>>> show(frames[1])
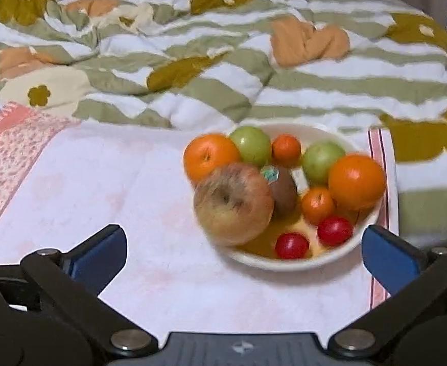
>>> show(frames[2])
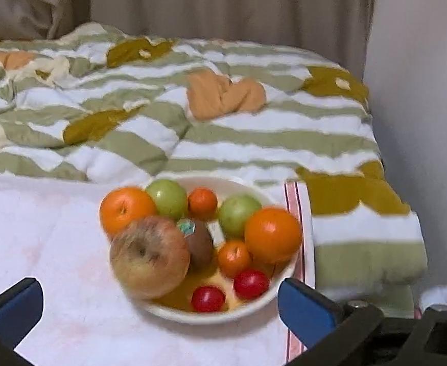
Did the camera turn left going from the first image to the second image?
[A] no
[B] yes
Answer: A
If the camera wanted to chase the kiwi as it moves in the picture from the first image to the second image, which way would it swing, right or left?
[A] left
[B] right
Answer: A
